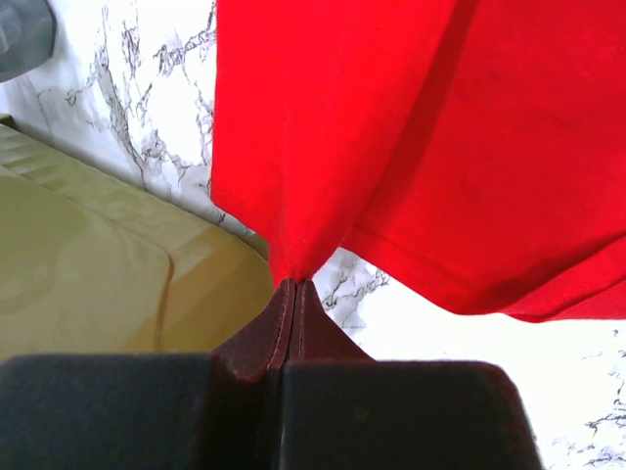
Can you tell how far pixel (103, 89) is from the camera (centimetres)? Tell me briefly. Estimated at 25.1 centimetres.
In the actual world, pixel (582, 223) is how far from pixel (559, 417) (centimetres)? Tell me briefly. Looks like 13.1 centimetres.
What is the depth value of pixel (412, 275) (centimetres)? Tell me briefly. Maybe 21.2 centimetres.
